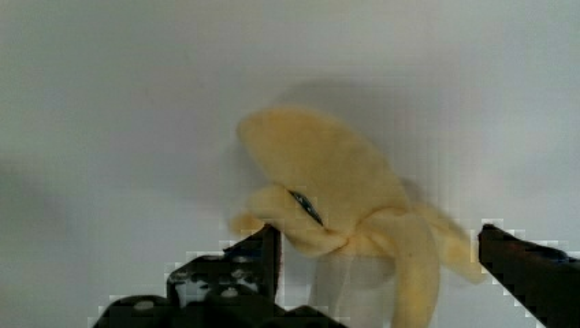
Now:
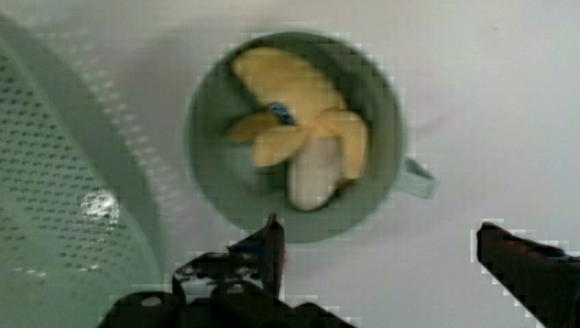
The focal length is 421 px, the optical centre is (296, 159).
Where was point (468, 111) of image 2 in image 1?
out of view
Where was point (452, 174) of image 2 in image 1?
out of view
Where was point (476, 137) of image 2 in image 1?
out of view
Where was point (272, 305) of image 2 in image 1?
on the gripper
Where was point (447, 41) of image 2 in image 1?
out of view
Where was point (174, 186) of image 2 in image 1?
out of view
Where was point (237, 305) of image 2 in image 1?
on the gripper
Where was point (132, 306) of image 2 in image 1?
on the gripper
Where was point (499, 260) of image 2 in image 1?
on the gripper
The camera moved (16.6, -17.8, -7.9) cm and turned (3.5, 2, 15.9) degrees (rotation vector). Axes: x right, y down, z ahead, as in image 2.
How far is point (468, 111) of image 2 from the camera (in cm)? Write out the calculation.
In image 1: out of view, so can't triangulate
Estimated depth ≈ 29.8 cm
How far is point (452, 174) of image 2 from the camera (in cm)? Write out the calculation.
In image 1: out of view, so can't triangulate
Estimated depth ≈ 29.5 cm
